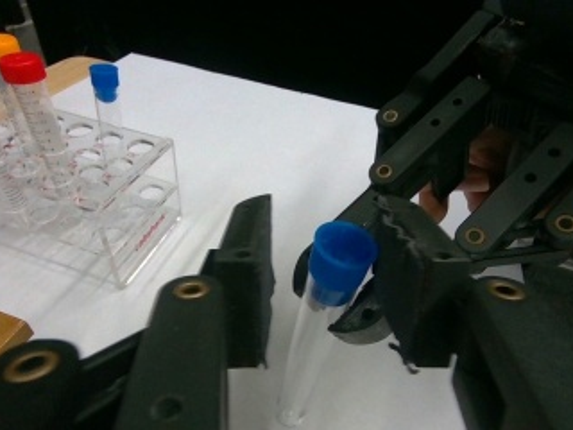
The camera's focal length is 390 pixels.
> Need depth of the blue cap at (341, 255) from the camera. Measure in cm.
roughly 10.2 centimetres
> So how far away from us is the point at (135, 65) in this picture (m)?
roughly 0.516 metres
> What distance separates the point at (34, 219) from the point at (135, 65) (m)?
roughly 0.327 metres
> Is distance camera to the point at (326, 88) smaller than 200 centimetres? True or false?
true
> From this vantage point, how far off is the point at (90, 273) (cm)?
roughly 26.3 centimetres
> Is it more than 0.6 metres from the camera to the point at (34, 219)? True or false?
false
